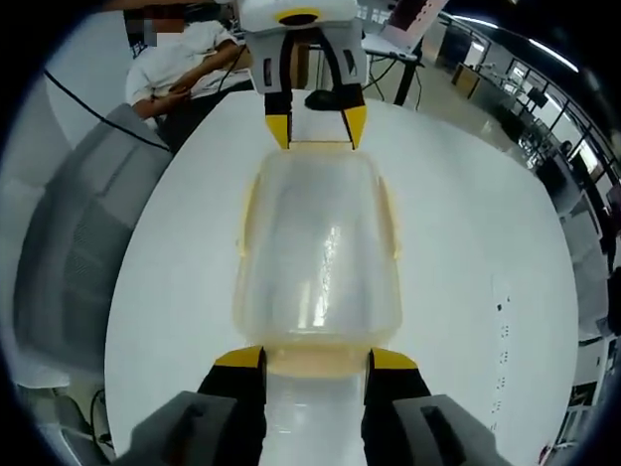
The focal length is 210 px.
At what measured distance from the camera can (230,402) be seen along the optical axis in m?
0.049

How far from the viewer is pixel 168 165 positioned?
1.038 feet

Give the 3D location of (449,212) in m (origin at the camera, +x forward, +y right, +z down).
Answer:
(0.286, 0.225, -0.037)

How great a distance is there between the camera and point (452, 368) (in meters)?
0.177

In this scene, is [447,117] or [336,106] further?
[447,117]

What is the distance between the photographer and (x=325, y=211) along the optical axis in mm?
211

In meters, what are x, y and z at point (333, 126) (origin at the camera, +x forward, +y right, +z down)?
(0.367, 0.043, -0.206)

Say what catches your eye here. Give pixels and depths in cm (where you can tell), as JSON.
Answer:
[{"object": "grey chair", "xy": [77, 251]}, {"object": "container", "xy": [317, 261], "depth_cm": 19.0}]

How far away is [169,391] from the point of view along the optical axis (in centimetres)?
15.0

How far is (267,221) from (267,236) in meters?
0.018

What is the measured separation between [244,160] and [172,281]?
212 mm

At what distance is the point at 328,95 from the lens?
38.5cm

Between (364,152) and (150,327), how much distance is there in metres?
0.414

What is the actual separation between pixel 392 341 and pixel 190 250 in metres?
0.267

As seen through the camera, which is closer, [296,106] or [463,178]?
[463,178]

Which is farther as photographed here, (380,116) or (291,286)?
(380,116)

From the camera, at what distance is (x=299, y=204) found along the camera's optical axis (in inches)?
8.50

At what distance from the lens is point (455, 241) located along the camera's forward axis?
260 millimetres
